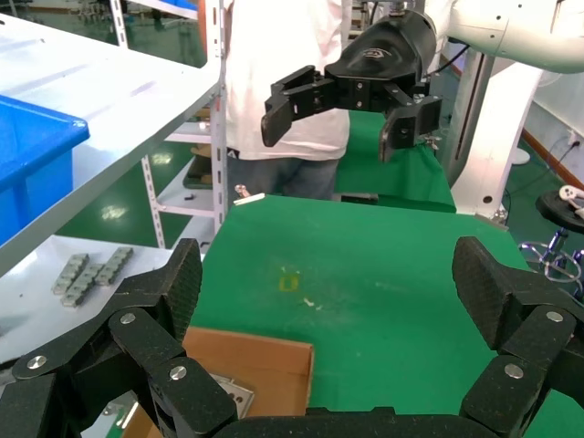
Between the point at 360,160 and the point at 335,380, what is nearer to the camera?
the point at 335,380

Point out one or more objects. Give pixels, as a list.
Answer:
- white coat [283,41]

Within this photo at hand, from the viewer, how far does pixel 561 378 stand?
0.100m

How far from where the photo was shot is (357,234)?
0.813m

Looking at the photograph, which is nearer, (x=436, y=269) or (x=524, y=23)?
(x=524, y=23)

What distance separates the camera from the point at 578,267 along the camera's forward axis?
1994 millimetres

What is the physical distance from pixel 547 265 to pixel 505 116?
89.3 centimetres

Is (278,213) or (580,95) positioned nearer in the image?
(278,213)

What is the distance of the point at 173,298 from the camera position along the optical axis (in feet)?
0.409

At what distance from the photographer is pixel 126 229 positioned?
2328 mm

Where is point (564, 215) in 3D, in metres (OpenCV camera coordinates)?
(1.176, -0.014, 1.682)

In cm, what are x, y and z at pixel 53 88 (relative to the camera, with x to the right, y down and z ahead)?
(-32.4, -17.7, 54.2)

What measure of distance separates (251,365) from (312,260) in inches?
10.02

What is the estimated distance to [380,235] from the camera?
0.811 meters

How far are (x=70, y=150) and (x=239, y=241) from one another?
461 millimetres

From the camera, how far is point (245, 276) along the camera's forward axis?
2.267 feet

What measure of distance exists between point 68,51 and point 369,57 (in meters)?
0.571

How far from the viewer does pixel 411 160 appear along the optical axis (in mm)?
1347
